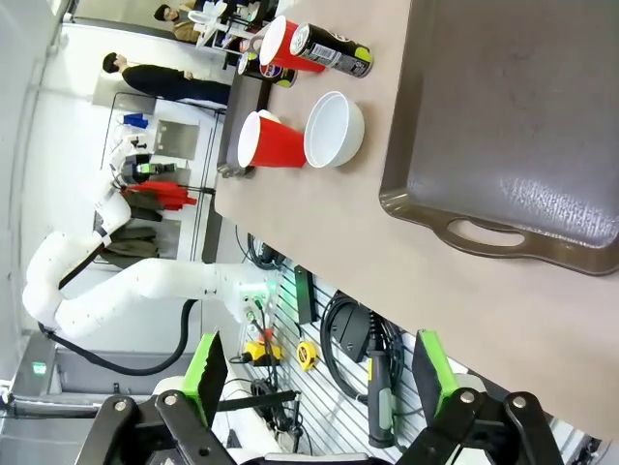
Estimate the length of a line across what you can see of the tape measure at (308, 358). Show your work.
Real span ≈ 7.0 cm
Edges: (305, 341), (310, 369)
Apparent span = √((310 − 305)² + (369 − 341)²) = 28 px
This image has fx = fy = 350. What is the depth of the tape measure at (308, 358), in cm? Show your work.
Distance = focal length × real span / apparent span = 350 × 7.0 / 28 = 87.5 cm
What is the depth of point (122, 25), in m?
3.269
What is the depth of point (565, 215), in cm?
23.9
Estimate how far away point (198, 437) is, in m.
0.076
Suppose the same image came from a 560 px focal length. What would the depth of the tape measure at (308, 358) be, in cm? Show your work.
Distance = focal length × real span / apparent span = 560 × 7.0 / 28 = 140.0 cm
